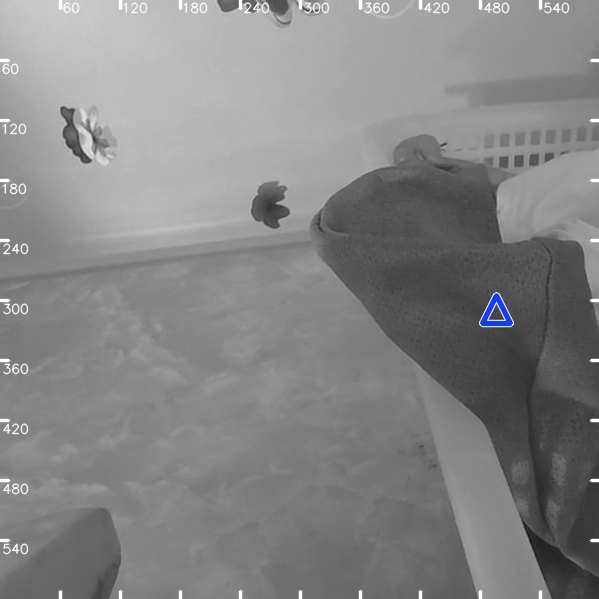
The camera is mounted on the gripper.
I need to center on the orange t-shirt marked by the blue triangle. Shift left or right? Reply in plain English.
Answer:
With respect to the fingers, the orange t-shirt marked by the blue triangle is located on the right.
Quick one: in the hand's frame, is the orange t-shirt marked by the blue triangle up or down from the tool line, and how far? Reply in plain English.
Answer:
In the tool frame, the up-or-down offset from the tool line to the orange t-shirt marked by the blue triangle is 2.2 cm up.
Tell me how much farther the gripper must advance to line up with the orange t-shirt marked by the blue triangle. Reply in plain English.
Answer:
The orange t-shirt marked by the blue triangle lies ahead of the gripper tips, along the gripper axis, by 4.8 cm.
